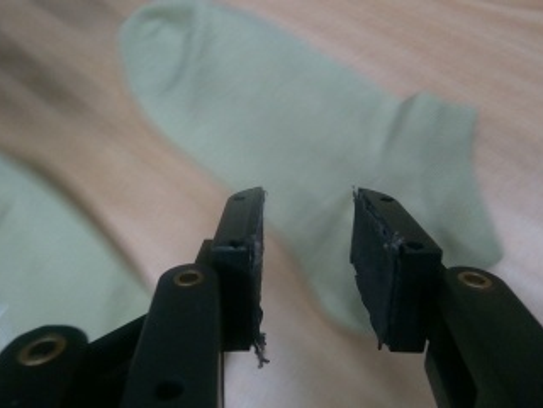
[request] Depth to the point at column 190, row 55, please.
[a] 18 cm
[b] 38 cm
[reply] a
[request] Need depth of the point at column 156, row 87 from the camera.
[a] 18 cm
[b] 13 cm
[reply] a
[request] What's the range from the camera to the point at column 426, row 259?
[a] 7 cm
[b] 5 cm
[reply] a
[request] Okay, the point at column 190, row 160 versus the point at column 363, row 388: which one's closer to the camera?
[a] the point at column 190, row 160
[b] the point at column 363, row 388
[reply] b
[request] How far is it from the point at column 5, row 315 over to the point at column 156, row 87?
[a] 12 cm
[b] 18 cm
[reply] a
